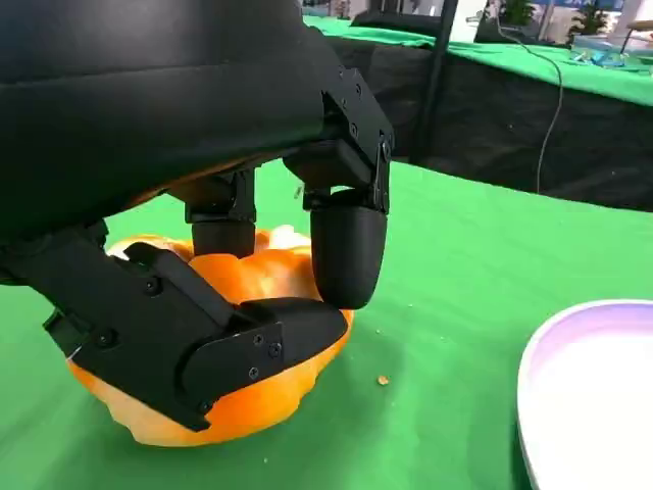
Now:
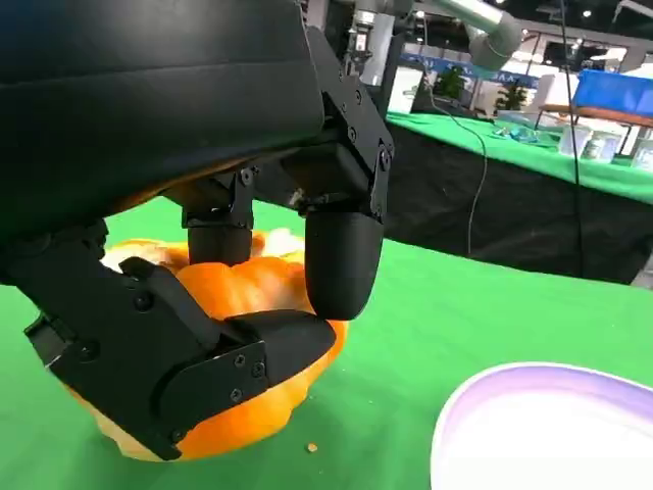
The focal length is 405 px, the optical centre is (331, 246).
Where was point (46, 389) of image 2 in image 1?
hidden
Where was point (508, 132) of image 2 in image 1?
[589, 57]
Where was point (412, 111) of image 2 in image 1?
[476, 40]
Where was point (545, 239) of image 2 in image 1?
[628, 178]
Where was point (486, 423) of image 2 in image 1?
[570, 362]
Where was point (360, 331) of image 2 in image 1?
[426, 268]
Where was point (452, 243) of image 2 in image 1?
[519, 185]
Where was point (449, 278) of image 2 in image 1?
[521, 215]
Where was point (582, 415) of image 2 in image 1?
out of view
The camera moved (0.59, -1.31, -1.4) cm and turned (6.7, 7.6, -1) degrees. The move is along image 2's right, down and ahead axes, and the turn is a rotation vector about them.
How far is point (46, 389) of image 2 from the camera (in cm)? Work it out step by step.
Same point in image 1: hidden, so can't triangulate
Depth ~ 19.1 cm
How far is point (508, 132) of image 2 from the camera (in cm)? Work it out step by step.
Same point in image 1: (589, 57)
Lens distortion: small
With the camera's turn undone = (589, 57) rotated by (-6.7, -7.6, 1) degrees = (512, 126)
Parallax in y = 126 - 132 = -6 px, too small to triangulate
Depth ~ 94.2 cm
